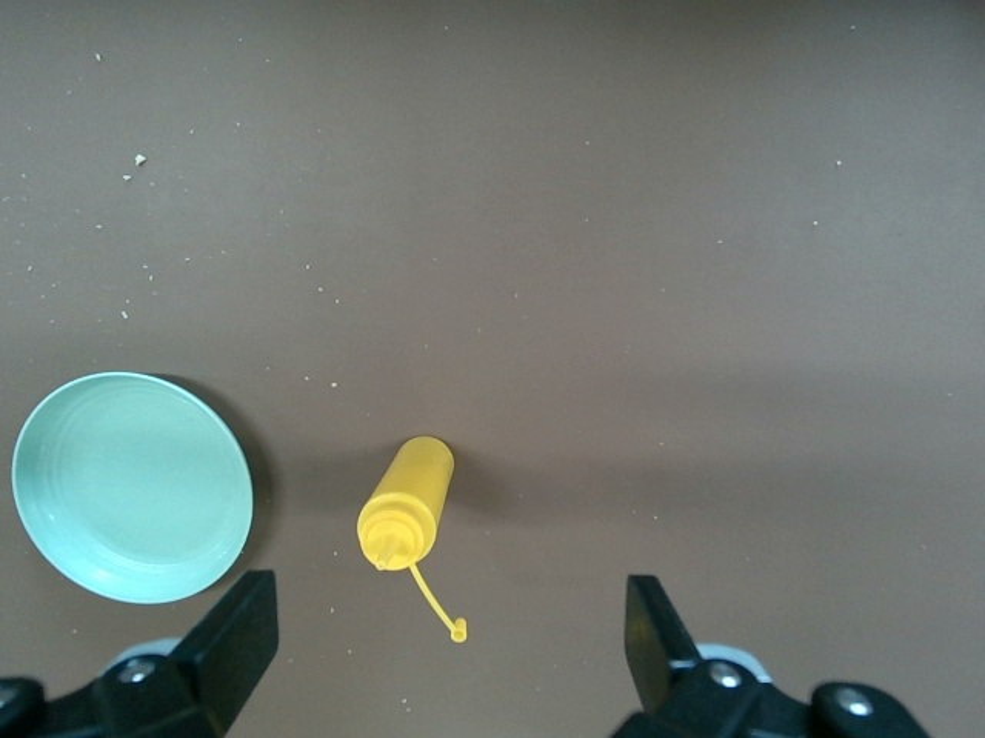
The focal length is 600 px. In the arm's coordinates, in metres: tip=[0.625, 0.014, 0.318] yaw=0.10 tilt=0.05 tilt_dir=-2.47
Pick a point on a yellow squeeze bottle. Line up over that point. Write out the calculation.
Yellow squeeze bottle: pixel (402, 514)
Going straight down, the gripper lands at: (496, 389)
Offset right in the picture ≈ -0.050 m
Offset up in the picture ≈ -0.046 m
Picture right, in the arm's axes = (cos(yaw), sin(yaw)) = (cos(0.10), sin(0.10)) = (0.995, 0.100)
Picture up, in the arm's axes = (-sin(yaw), cos(yaw)) = (-0.100, 0.995)
Move = offset right × picture right + offset up × picture up = -0.050 × (0.995, 0.100) + (-0.046) × (-0.100, 0.995) = (-0.045, -0.051) m
New position = tip + move = (0.625, 0.014) + (-0.045, -0.051) = (0.580, -0.037) m
Length of the move = √((-0.045)² + (-0.051)²) = 0.068 m
Already lined up (within 0.02 m)? 0.068 ≥ 0.02, so no
